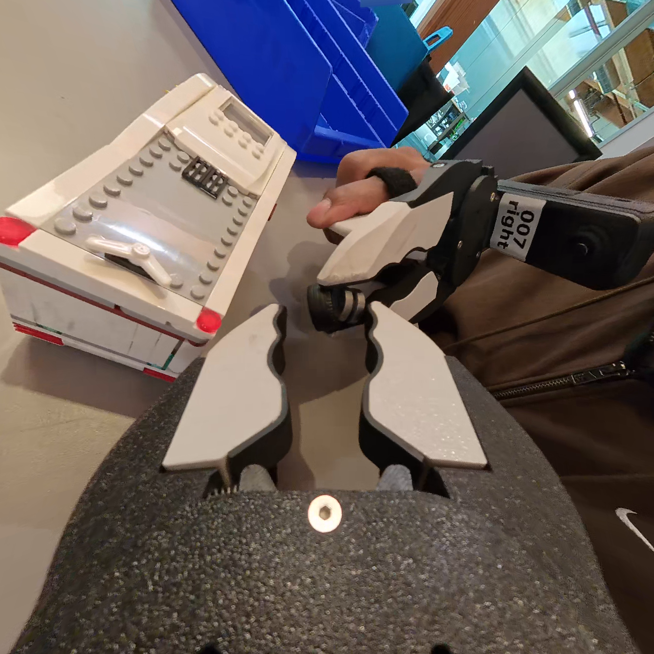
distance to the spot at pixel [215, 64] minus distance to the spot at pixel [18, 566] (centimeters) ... 23.1
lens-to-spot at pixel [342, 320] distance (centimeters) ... 13.2
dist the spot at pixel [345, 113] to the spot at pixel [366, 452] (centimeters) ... 52.4
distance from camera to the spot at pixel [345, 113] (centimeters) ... 44.0
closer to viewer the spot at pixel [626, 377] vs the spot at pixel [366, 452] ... spot at pixel [366, 452]
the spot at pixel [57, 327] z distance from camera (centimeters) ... 10.8
